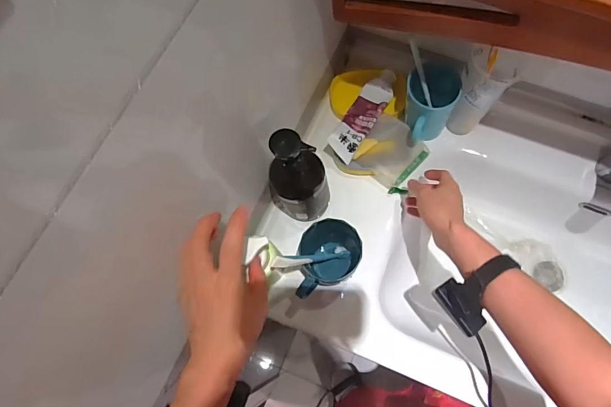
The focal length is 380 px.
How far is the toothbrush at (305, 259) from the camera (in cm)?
51.8
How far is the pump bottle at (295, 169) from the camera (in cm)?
54.8
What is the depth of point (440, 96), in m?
0.557
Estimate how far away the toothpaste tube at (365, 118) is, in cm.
63.8
